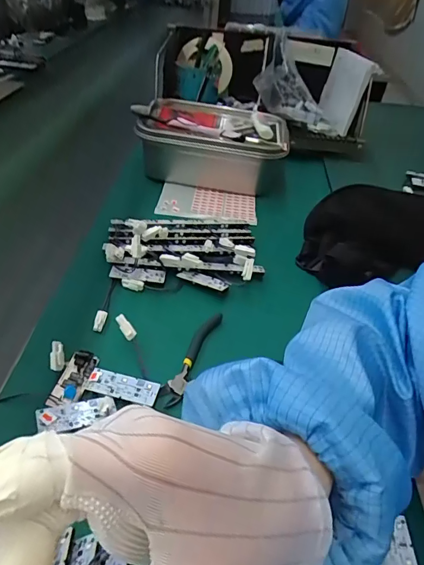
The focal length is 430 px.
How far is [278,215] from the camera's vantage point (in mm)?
688

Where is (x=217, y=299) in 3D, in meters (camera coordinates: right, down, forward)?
(0.006, 0.020, 0.502)

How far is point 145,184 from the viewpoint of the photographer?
73.0 cm

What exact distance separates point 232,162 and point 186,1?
214.6 cm

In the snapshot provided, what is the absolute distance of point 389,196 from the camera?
566 millimetres

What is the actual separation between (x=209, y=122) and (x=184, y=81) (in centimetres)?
15.2

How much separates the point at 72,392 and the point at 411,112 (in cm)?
104.8

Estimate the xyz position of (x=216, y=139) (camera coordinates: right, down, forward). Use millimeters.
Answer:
(7, -216, 650)

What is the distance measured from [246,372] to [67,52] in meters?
1.55

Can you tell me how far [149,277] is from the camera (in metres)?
0.51

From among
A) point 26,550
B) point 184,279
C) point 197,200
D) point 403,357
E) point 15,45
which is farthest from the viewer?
point 15,45

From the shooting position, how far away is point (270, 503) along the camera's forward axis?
0.15 m

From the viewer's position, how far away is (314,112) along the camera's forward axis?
82.4cm

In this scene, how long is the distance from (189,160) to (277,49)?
374 mm

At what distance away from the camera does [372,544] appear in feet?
0.60

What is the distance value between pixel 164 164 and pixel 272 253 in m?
0.24

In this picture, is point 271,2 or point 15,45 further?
point 271,2

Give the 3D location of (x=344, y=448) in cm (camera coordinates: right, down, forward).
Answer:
(5.5, 6.9, 18.0)

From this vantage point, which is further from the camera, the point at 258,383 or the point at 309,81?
the point at 309,81

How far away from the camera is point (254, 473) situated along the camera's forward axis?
14.9 centimetres

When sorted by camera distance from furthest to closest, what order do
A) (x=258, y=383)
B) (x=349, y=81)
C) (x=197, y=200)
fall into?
(x=349, y=81), (x=197, y=200), (x=258, y=383)

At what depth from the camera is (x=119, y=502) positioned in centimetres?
12.8

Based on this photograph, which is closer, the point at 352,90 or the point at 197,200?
the point at 197,200
